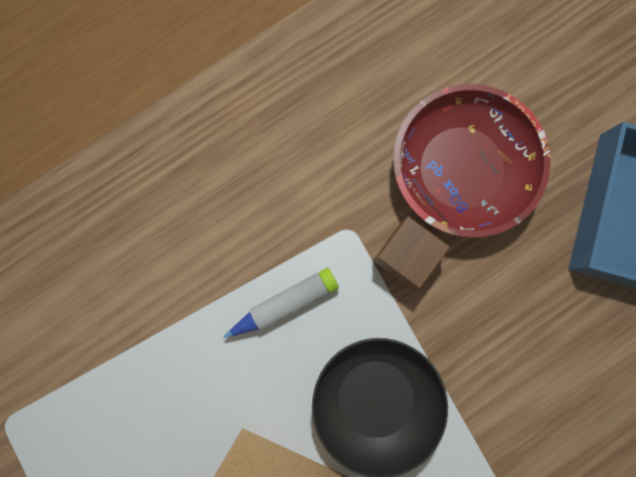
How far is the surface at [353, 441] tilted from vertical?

54 degrees.

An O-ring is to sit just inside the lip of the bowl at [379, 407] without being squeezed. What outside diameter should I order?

8.6 centimeters.

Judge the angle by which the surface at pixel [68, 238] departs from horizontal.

0 degrees.

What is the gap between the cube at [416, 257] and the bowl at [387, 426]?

3.7 centimeters.

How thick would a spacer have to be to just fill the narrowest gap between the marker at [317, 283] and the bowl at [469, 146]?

7.0 centimeters.

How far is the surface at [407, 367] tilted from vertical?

54 degrees.

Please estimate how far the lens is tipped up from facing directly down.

6 degrees.

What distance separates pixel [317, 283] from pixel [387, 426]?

11.1 centimeters.

